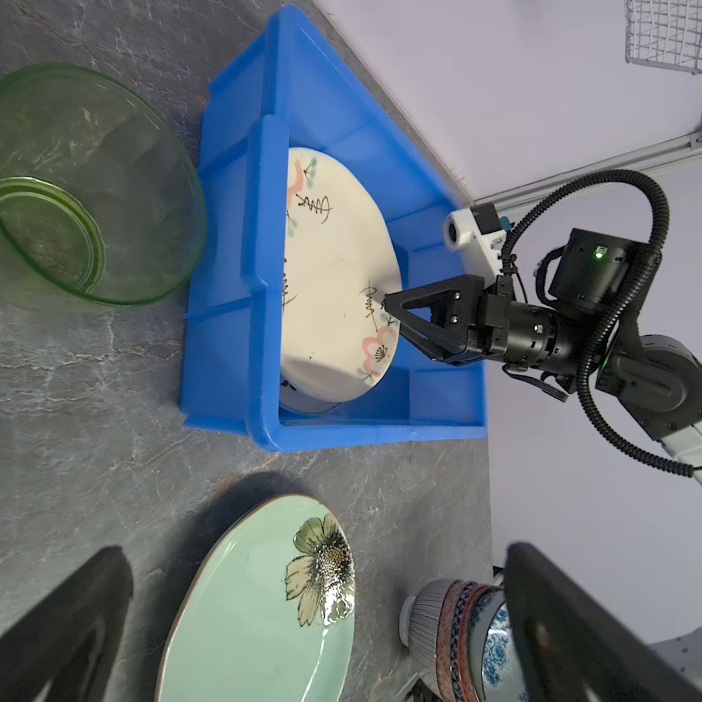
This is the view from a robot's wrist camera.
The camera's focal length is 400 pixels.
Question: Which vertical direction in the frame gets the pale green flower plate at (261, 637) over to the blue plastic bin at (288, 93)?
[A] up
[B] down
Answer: [A] up

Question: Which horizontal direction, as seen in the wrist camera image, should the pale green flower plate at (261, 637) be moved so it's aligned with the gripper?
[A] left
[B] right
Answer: [B] right

